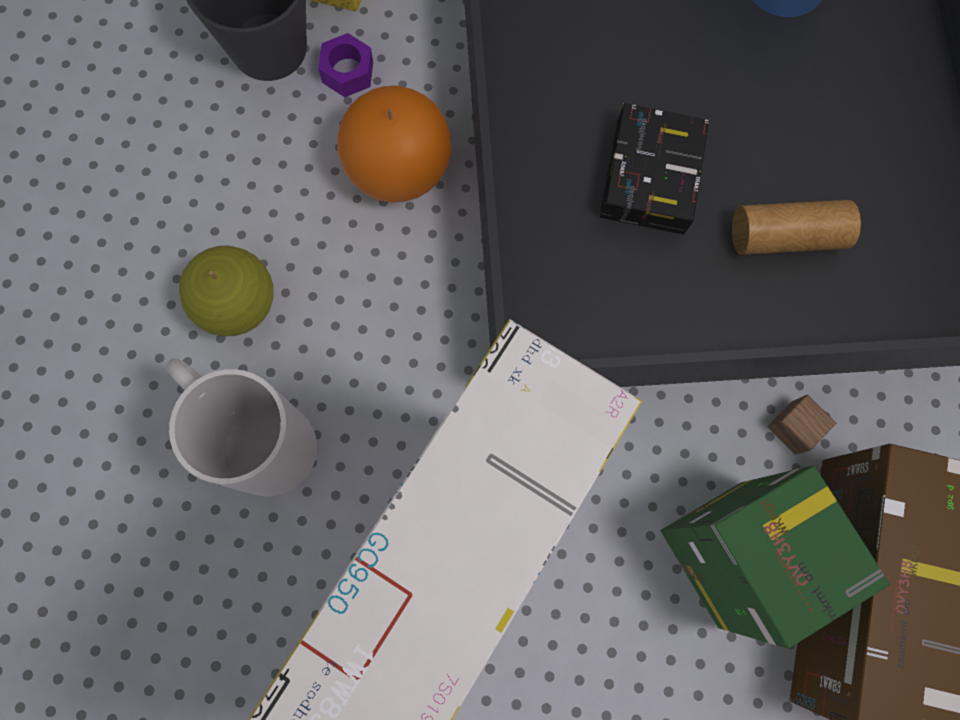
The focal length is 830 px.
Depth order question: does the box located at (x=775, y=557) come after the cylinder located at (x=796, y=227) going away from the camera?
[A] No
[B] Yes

[A] No

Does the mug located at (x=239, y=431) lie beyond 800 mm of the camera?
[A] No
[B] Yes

[A] No

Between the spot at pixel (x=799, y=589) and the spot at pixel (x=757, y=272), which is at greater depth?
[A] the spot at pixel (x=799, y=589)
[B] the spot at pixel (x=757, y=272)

[B] the spot at pixel (x=757, y=272)

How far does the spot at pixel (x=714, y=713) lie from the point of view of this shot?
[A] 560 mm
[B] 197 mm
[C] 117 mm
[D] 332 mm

[A] 560 mm

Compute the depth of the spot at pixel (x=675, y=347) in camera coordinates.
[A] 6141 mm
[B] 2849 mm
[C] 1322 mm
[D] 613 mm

[D] 613 mm

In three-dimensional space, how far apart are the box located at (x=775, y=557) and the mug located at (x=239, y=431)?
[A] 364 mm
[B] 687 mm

[A] 364 mm

